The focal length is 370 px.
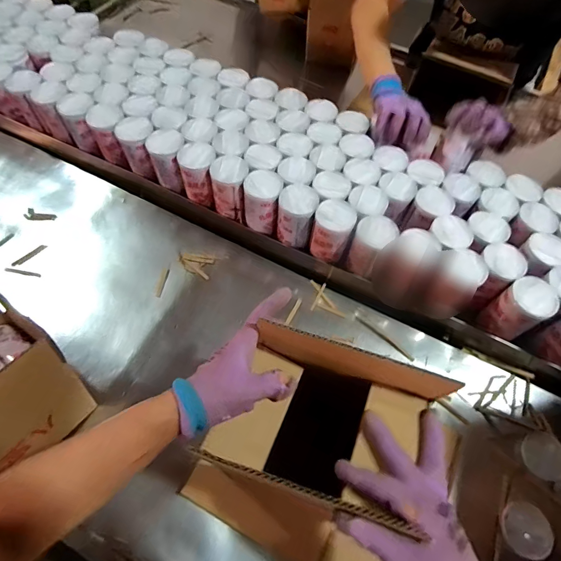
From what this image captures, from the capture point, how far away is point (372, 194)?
0.608 metres

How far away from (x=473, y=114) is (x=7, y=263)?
859 mm

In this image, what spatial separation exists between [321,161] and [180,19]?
2.606ft

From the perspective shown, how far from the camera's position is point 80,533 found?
45.8 centimetres

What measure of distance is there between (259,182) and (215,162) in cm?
8.2

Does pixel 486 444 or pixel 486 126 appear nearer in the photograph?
pixel 486 444

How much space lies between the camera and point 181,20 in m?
1.085

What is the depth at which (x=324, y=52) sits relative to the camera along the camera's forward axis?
955 millimetres

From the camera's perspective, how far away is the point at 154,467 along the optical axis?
505 millimetres

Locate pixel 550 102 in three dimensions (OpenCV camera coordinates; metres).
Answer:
(0.488, -0.321, 0.675)

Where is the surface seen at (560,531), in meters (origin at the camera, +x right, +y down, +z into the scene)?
(0.382, 0.343, 0.511)

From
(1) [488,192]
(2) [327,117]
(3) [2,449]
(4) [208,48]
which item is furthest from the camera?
(4) [208,48]

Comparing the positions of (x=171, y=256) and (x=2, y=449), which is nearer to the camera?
(x=2, y=449)

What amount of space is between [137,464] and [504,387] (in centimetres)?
55.3

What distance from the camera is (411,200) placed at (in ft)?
1.992

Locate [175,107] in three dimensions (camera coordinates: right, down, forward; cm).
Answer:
(-19.4, -31.8, 68.7)

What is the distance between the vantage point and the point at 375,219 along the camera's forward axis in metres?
0.591

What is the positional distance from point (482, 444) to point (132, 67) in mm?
911

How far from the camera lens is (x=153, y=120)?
2.185ft

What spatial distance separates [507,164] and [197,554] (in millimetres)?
1240

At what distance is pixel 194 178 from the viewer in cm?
63.3

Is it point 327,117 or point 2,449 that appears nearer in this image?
point 2,449

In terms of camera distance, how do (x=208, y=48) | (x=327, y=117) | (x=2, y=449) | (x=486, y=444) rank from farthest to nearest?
(x=208, y=48) → (x=327, y=117) → (x=486, y=444) → (x=2, y=449)
